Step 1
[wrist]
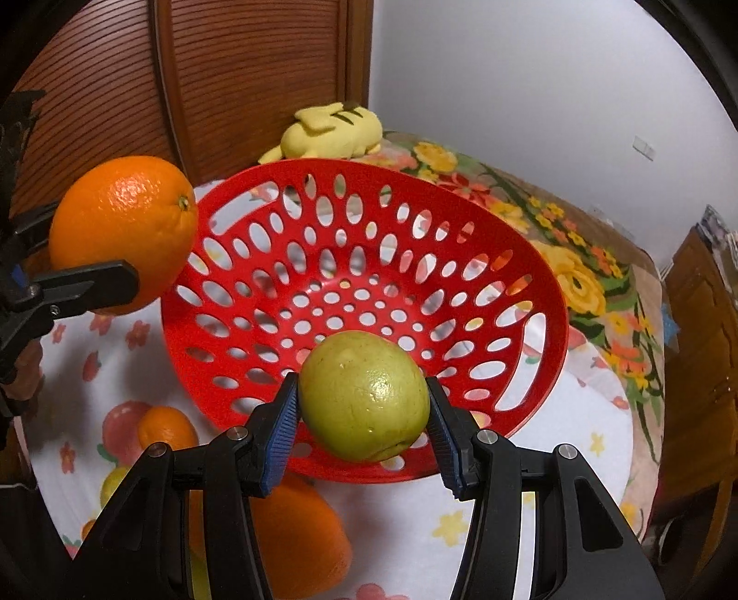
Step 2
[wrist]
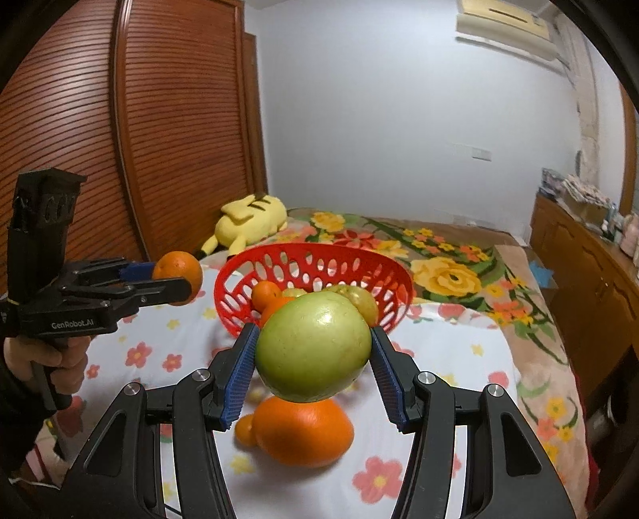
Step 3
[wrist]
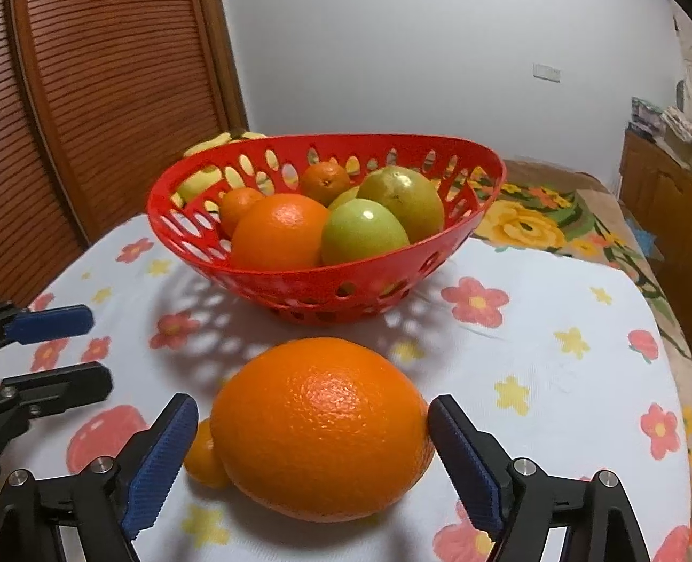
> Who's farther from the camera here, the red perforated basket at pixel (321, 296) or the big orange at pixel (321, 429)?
The red perforated basket.
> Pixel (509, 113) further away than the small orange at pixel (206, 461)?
Yep.
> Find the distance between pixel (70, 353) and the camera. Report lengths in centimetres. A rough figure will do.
22 centimeters.
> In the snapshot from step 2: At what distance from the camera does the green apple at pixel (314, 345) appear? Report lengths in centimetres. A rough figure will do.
10 centimeters.
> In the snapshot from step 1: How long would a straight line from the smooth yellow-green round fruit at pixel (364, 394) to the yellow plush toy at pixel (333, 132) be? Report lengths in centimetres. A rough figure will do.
95 centimeters.
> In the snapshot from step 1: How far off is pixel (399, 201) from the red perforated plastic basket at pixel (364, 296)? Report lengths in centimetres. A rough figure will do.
9 centimeters.
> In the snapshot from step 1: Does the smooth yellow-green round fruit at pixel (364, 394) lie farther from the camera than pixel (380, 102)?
Nope.
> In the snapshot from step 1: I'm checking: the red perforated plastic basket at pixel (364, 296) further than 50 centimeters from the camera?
Nope.
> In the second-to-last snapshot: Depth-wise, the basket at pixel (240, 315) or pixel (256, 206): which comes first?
The basket at pixel (240, 315).
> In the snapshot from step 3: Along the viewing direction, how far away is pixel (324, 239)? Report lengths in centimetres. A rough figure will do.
19 centimeters.
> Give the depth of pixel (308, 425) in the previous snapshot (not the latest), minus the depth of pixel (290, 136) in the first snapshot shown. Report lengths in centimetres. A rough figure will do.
-62 centimeters.
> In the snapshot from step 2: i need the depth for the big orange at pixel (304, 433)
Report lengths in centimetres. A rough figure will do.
16 centimeters.
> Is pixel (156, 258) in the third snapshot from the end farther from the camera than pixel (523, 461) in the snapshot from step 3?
Yep.
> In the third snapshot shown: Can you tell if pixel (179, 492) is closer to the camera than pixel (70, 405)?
Nope.
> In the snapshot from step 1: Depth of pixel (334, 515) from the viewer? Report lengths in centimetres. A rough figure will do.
11 centimeters.
